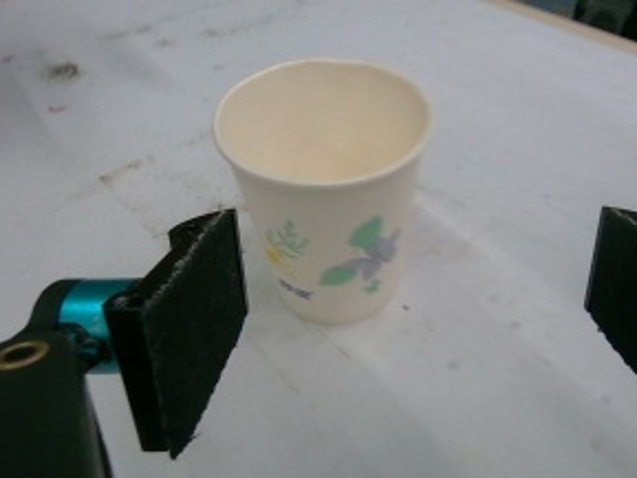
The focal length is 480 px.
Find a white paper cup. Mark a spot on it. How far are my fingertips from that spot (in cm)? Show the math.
Where the fingertips would meet: pixel (416, 291), depth ≈ 11.2 cm
White paper cup: pixel (322, 124), depth ≈ 18.5 cm
Forward = object depth - fingertip depth = 18.5 - 11.2 = 7.3 cm
Right of the fingertips ≈ -3.0 cm
Down from the fingertips ≈ -6.0 cm
Total distance = √(forward² + right² + down²) = √(7.3² + (-3.0)² + (-6.0)²) = 9.9 cm
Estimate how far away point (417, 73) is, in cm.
34.2
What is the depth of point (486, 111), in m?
0.308
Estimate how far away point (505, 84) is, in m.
0.331
